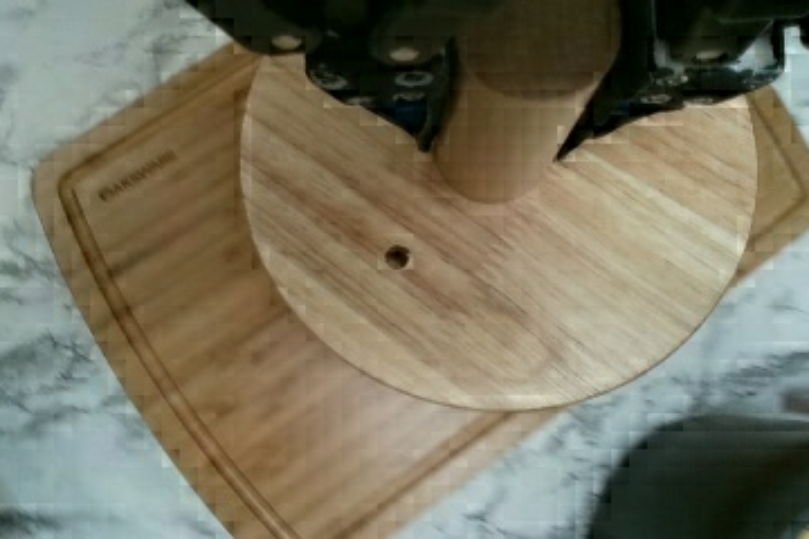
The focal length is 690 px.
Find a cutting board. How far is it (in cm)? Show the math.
Location: (315, 454)
Edge pixels: (108, 121), (424, 507)
Size in pixels = √((424 - 108)² + (507 - 121)²) = 499 px
Actual size ≈ 29.1 cm
Depth = focal length × actual size / size in pixels = 690 × 29.1 / 499 = 40.2 cm
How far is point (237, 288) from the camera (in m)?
0.399
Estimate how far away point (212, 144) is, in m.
0.414
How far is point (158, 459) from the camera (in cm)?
40.3
